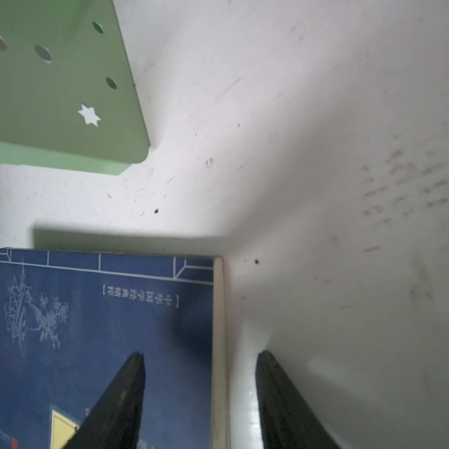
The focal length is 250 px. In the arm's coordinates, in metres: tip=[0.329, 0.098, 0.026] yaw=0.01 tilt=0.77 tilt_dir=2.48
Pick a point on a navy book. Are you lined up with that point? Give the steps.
Navy book: pixel (86, 307)
Spot straight below the gripper: (204, 363)
Error right in the picture ≈ -0.075 m
Error up in the picture ≈ 0.006 m
Picture right, in the arm's axes = (cos(yaw), sin(yaw)) = (cos(0.01), sin(0.01)) = (1.000, 0.010)
Picture up, in the arm's axes = (-sin(yaw), cos(yaw)) = (-0.010, 1.000)
Move = error right × picture right + error up × picture up = -0.075 × (1.000, 0.010) + 0.006 × (-0.010, 1.000) = (-0.075, 0.005) m
Goal = tip + move = (0.329, 0.098) + (-0.075, 0.005) = (0.254, 0.103) m
Length of the move = √((-0.075)² + 0.005²) = 0.075 m
Lined up (within 0.02 m)? 0.075 ≥ 0.02, so no
